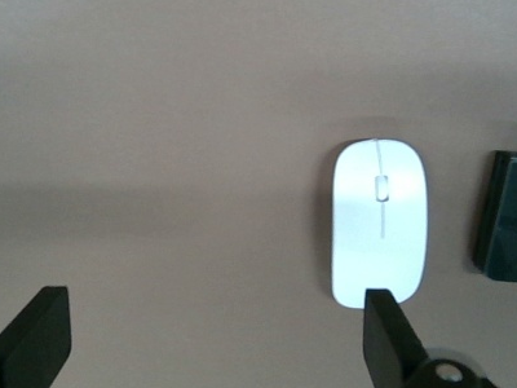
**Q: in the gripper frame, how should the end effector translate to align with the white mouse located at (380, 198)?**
right by 0.089 m / up by 0.008 m

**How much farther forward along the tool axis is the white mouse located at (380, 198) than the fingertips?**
roughly 0.135 m

